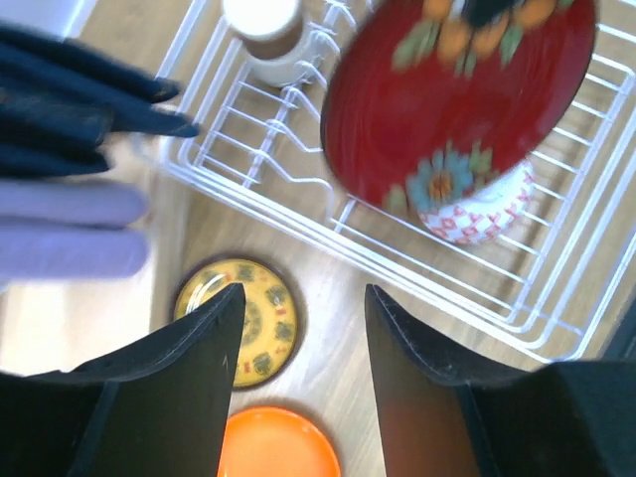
Q1. What depth would a depth sensor at the camera report for the surface at 56,77?
A1. 7.8 in

Q2. Distance, the surface at 436,168 to the surface at 172,106?
A2. 13.3 in

Q3. Which lies at the greater depth: the surface at 172,106 or the surface at 436,168?
A3. The surface at 172,106

Q4. farther from camera: the surface at 331,16 or the surface at 461,205?
A4. The surface at 331,16

Q5. Tell me the distance between the camera and the surface at 148,314.
A5. 15.5 in

Q6. How far does the camera sit from the surface at 347,371?
A6. 16.5 in

